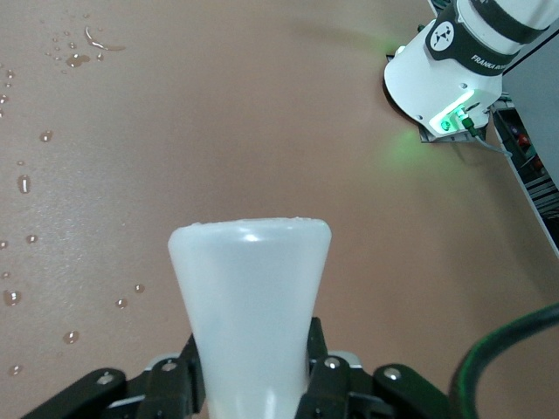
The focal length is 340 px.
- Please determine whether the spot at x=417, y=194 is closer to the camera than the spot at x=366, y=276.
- No
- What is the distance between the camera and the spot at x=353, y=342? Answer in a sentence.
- It's about 37.5 cm away.
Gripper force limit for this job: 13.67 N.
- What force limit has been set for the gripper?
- The gripper force limit is 13.67 N.
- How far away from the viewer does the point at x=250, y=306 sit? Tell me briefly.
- Maybe 12.7 cm.
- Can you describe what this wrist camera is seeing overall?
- A translucent white, tapered object sits between black gripper fingers at the bottom of the view, above a plain brownish surface with scattered droplets on the left. The white base of a robot arm with a glowing green light is at the upper right. A dark green cable curves in at the lower right.
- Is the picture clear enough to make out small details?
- Yes, it is fairly clear, and small droplets and screws can be made out.
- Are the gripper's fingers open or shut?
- They are partly open, with the white object between them.
